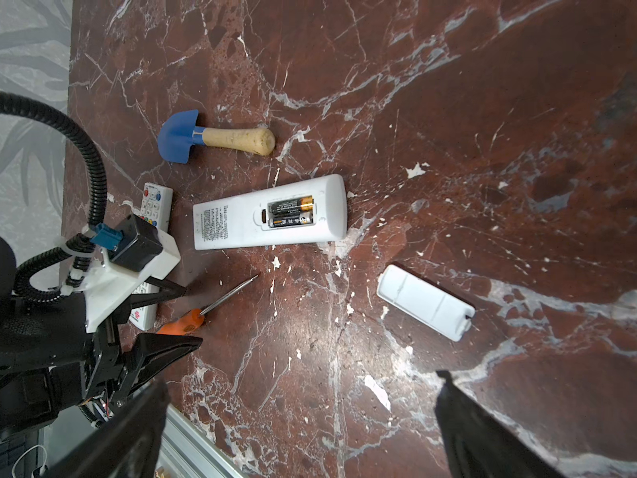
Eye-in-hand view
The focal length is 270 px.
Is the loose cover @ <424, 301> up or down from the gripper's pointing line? down
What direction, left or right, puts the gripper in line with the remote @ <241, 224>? left
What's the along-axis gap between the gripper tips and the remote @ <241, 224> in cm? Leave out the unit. 17.9
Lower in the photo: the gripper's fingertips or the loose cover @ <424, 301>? the gripper's fingertips
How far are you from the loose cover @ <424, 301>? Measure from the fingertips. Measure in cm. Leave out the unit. 13.1
